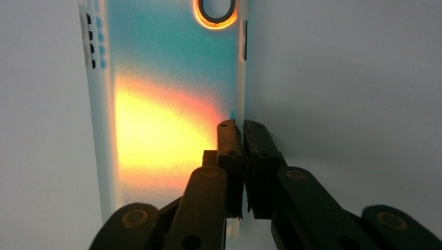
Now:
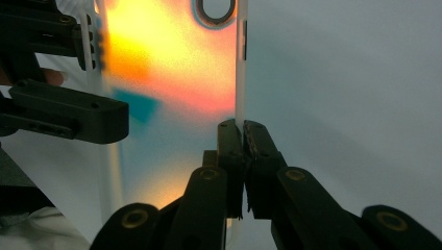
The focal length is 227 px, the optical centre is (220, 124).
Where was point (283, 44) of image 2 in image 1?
[68, 14]
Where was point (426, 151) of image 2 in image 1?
[293, 116]
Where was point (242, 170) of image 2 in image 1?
on the gripper
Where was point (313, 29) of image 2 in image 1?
out of view
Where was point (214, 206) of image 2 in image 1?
on the gripper
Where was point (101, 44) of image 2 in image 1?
moved
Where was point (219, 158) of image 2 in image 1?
on the gripper
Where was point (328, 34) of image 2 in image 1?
out of view
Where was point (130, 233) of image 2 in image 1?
on the gripper
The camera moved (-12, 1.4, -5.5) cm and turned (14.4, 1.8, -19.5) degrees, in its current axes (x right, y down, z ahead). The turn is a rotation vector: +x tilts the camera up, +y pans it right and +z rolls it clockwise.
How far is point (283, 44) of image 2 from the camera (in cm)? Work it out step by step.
Same point in image 1: (68, 14)
Lens distortion: small
Without the rotation = (68, 14) rotated by (-14.4, -1.8, 19.5) degrees = (107, 36)
Shift in x = 107 − 283 = -176 px
Pixels from centre = 107 − 220 = -113 px
Depth = (focal length × move right − pixels from centre × move ahead) / shift = (227 × (-12) − (-113) × (-5.5)) / (-176) = (-2724 − 621.5) / (-176) = -3345.5 / (-176) = 19.0 cm
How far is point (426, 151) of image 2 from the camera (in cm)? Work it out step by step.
Same point in image 1: (293, 116)
Lens distortion: small
Without the rotation = (293, 116) rotated by (-14.4, -1.8, 19.5) degrees = (276, 197)
Shift in x = 276 − 426 = -150 px
Pixels from centre = 276 − 220 = 56 px
Depth = (focal length × move right − pixels from centre × move ahead) / shift = (227 × (-12) − 56 × (-5.5)) / (-150) = (-2724 − (-308)) / (-150) = -2416 / (-150) = 16.1 cm
